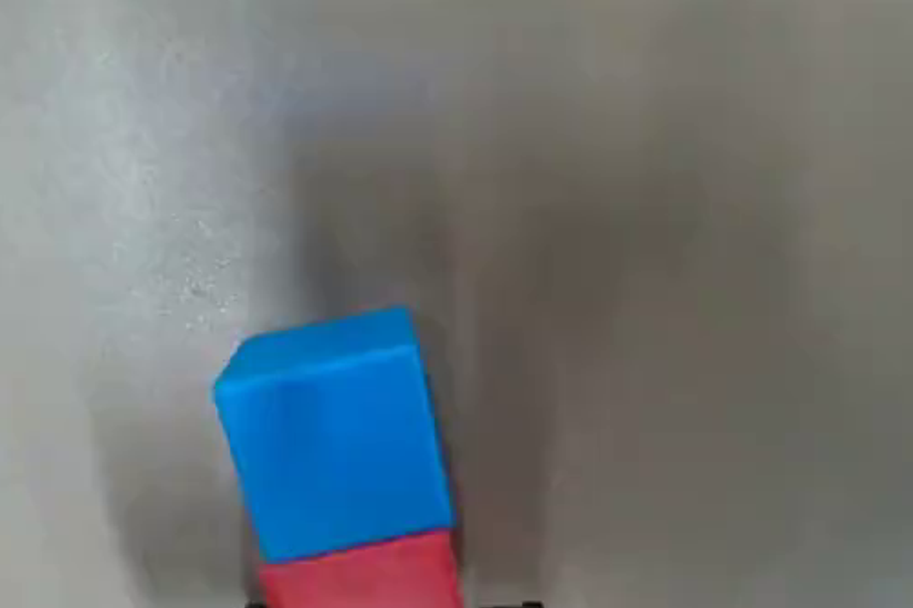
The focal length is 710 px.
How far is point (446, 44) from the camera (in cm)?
13.1
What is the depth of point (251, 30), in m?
0.127
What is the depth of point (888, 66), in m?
0.138
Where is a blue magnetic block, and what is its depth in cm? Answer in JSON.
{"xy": [322, 404], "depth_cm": 11.4}
